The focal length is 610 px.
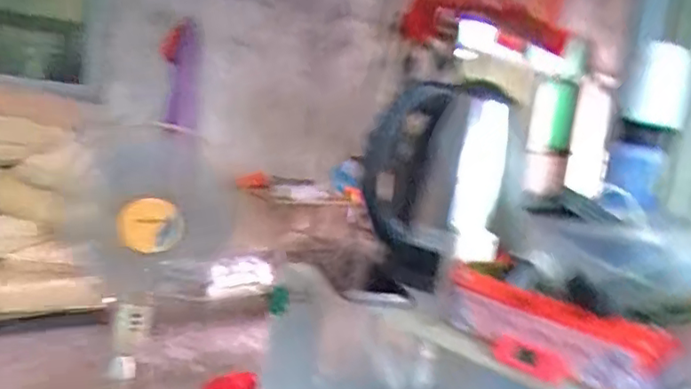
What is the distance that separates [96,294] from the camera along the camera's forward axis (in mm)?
2644

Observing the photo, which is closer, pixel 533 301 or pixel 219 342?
pixel 533 301

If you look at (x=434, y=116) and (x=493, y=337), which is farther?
(x=434, y=116)

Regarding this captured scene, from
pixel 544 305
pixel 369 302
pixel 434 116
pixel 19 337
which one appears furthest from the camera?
pixel 19 337

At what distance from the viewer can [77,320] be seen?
2.607m

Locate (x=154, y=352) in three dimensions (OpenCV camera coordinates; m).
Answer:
(-0.817, 0.673, 2.594)

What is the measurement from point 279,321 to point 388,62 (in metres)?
0.441

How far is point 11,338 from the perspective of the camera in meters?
2.441

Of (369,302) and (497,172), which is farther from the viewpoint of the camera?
(497,172)

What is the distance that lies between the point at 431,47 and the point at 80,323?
226.7 centimetres

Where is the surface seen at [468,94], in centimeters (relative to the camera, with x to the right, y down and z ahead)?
(12.9, -10.5, 63.7)

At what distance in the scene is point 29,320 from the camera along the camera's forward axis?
2586mm

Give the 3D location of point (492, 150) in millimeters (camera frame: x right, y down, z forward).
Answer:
(159, -47, 656)

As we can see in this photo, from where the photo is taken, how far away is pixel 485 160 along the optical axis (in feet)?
2.166

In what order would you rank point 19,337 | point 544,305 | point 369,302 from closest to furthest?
1. point 544,305
2. point 369,302
3. point 19,337

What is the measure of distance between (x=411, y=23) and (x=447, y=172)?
0.851 feet

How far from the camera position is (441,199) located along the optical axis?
2.299 feet

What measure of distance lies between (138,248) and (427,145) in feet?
2.939

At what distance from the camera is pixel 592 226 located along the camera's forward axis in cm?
55.7

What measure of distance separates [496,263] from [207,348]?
2.304 meters

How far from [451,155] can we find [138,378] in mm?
2165

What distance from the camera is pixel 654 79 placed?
726mm

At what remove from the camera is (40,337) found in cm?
244.1
